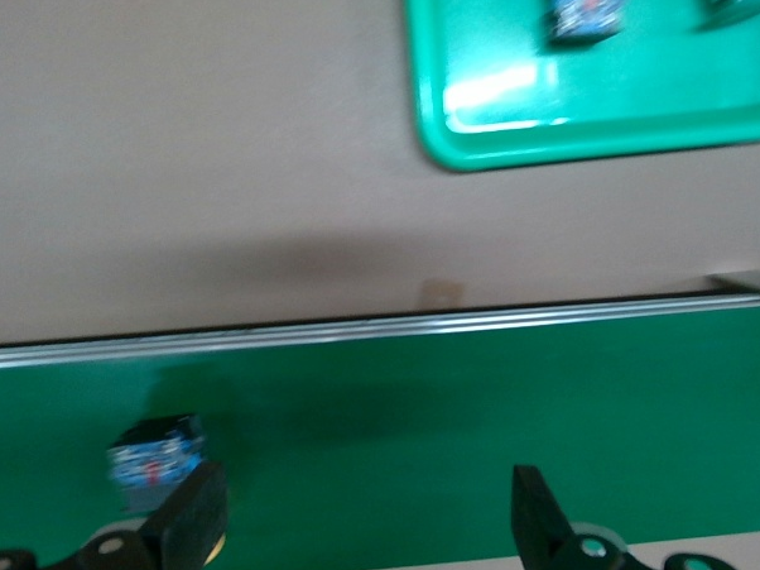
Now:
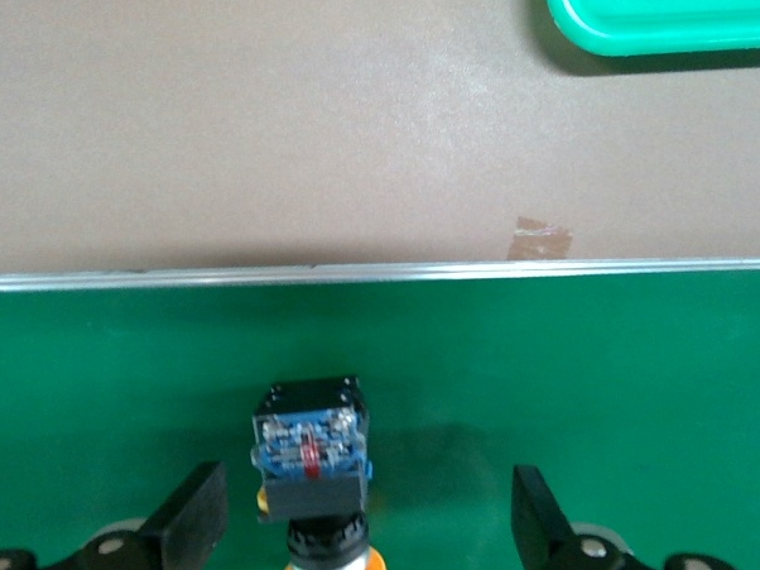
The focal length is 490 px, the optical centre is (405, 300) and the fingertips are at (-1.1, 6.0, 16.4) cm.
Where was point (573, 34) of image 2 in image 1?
[441, 156]
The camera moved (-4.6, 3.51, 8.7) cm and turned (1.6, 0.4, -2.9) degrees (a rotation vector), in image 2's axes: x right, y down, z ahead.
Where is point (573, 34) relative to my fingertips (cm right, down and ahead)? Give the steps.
Same point in image 1: (441, 156)
Lens distortion: small
With the camera's turn undone = (441, 156) rotated by (-1.6, -0.4, 2.9) degrees = (444, 173)
Parallax in y = 173 − 34 = 139 px
Pixels from centre = 173 − 300 = -127 px
Depth = (focal length × move down − pixels from centre × move ahead) / parallax = (490 × 3.51 − (-127) × 8.7) / 139 = (1719.9 − (-1104.9)) / 139 = 2824.8 / 139 = 20.3 cm
Right of the camera = (x − centre x) × depth / focal length = (573 − 405) × 20.3 / 490 = 7.0 cm
Down from the camera = (y − centre y) × depth / focal length = (34 − 300) × 20.3 / 490 = -11.0 cm
From the fingertips = (right, down, depth) − fingertips = (7.0, -11.0, 20.3) − (-1.1, 6.0, 16.4) = (8.1, -17.0, 3.9) cm
Would the fingertips close on that exact spot? no
